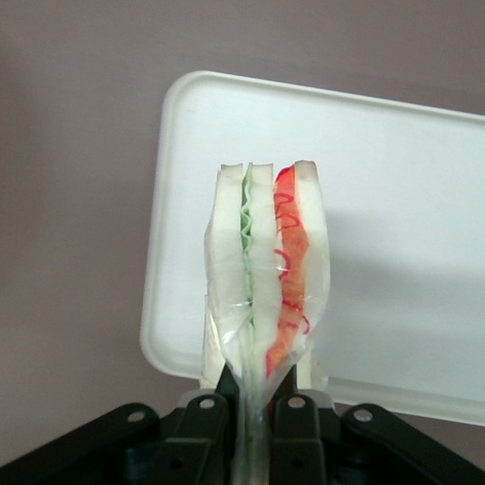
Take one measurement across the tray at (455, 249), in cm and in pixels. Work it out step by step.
Physical span ≈ 26.9 cm
Opposite edges: (349, 403), (399, 102)
Apparent span = √((399 - 349)² + (403 - 102)²) = 305 px
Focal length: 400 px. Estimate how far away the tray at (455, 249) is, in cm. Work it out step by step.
Distance from the camera = focal length × physical span / apparent span = 400 × 26.9 / 305 = 35.3 cm
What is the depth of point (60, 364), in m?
0.38
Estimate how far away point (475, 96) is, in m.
0.32
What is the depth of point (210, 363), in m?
0.15
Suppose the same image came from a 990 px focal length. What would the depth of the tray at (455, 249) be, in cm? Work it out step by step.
Distance from the camera = focal length × physical span / apparent span = 990 × 26.9 / 305 = 87.3 cm
